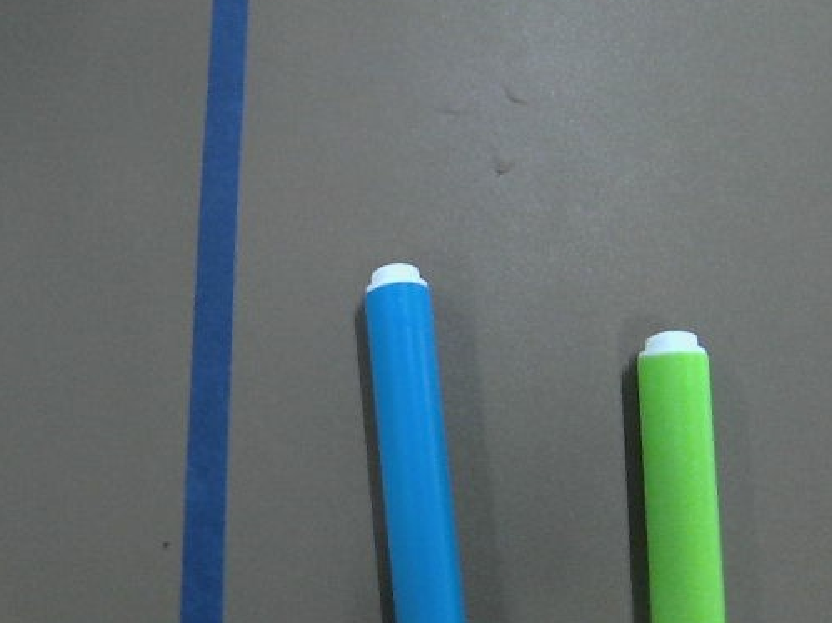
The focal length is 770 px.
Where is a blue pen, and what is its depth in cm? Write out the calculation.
Position in the image: (426, 577)
Opposite edges: (386, 510), (451, 503)
Apparent size = sqrt((451 - 386)**2 + (510 - 503)**2) = 65 px
Physical size ~ 1.5 cm
Depth = focal length * physical size / apparent size = 770 * 1.5 / 65 = 17.8 cm
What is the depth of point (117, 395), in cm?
19.3
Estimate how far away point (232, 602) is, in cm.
18.2
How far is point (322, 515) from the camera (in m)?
0.186
